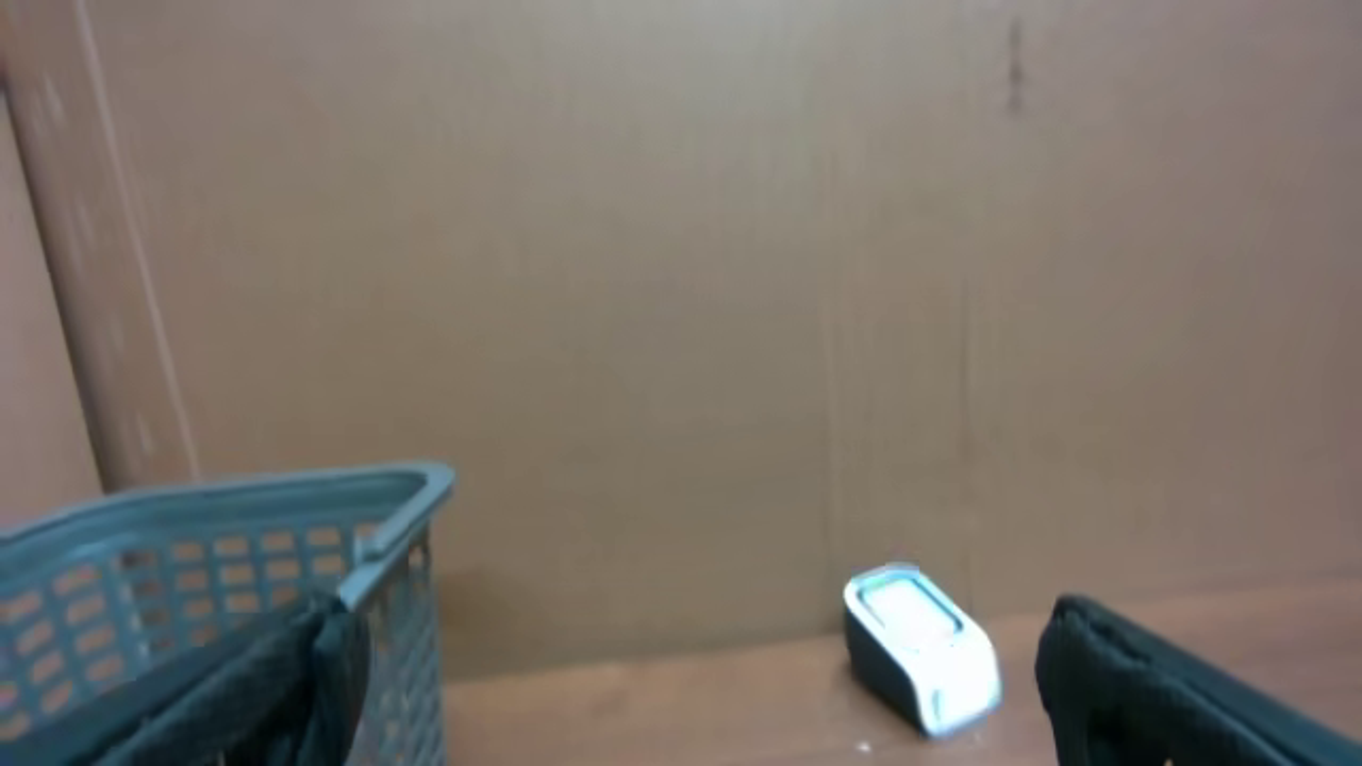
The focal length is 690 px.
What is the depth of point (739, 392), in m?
0.69
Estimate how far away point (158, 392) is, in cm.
68.5
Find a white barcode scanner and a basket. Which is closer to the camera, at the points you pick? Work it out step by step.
White barcode scanner: pixel (924, 660), depth ~ 57.2 cm
Basket: pixel (154, 567), depth ~ 50.8 cm
Comparison: 50.8 < 57.2
Answer: basket
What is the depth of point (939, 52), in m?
0.63
